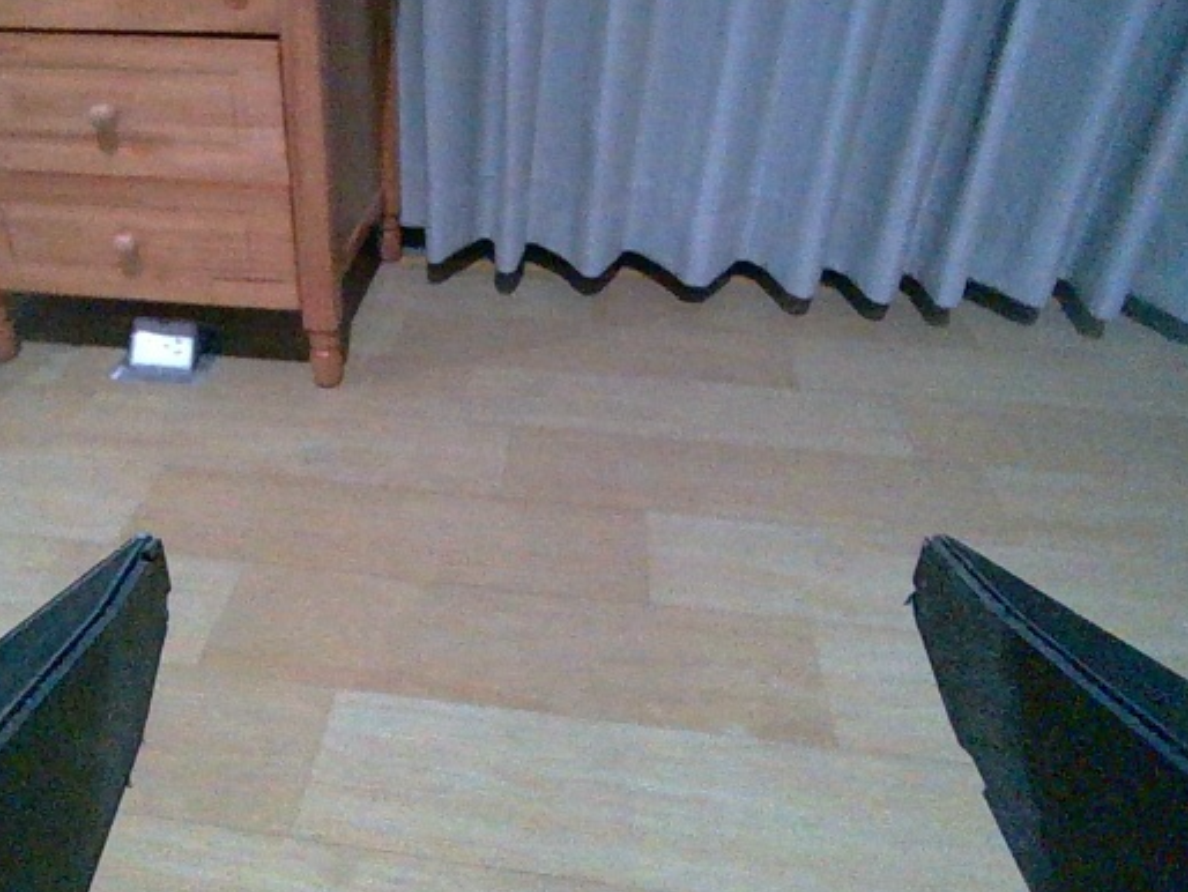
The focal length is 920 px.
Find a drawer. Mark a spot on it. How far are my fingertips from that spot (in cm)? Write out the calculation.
Where the fingertips would meet: at (532, 571), depth: about 10.0 cm
Drawer: at (107, 105), depth: about 89.8 cm
Forward = object depth - fingertip depth = 89.8 - 10.0 = 79.8 cm
Right of the fingertips: about -35.4 cm
Down from the fingertips: about -27.7 cm
Straight-line distance = sqrt(forward^2 + right^2 + down^2) = sqrt(79.8^2 + (-35.4)^2 + (-27.7)^2) = 91.6 cm
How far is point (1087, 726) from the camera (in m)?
0.077
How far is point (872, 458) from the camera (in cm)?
101.2
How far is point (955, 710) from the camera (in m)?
0.093
